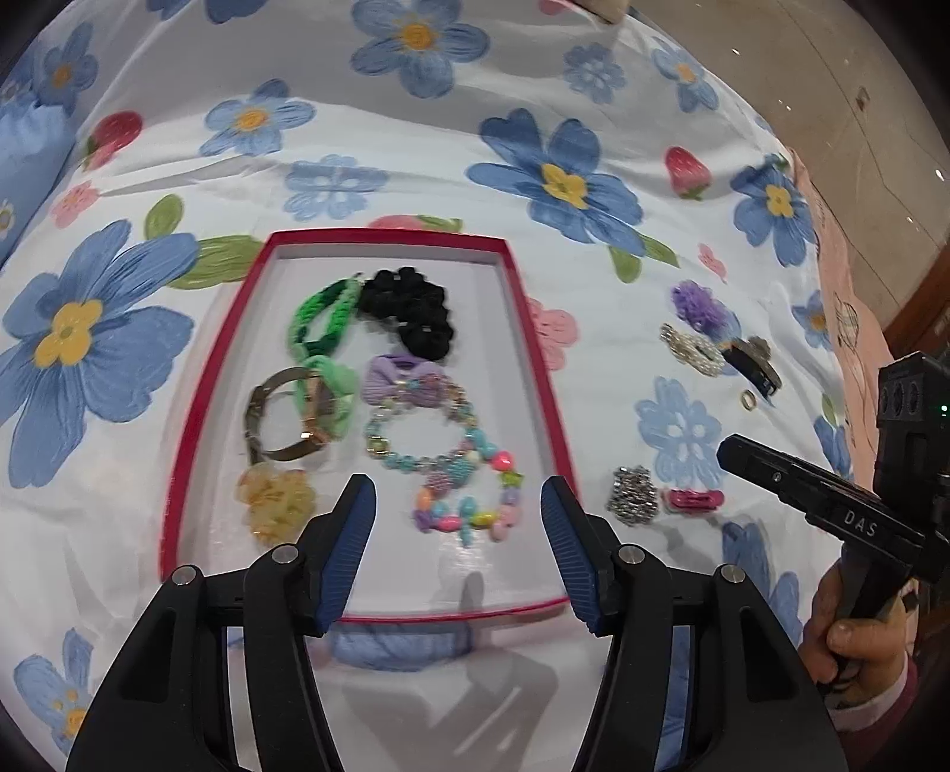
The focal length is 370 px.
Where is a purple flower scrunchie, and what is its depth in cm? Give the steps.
Position in the image: (387, 368)
Edges: (364, 378), (441, 382)
Apparent size = sqrt((441 - 364)^2 + (382 - 378)^2) = 77 px
True size ≈ 4.9 cm
Depth = focal length * true size / apparent size = 370 * 4.9 / 77 = 23.5 cm
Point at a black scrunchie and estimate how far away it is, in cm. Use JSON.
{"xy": [404, 296], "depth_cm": 25.5}
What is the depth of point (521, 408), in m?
0.240
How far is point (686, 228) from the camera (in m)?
0.511
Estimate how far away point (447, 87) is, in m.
0.352
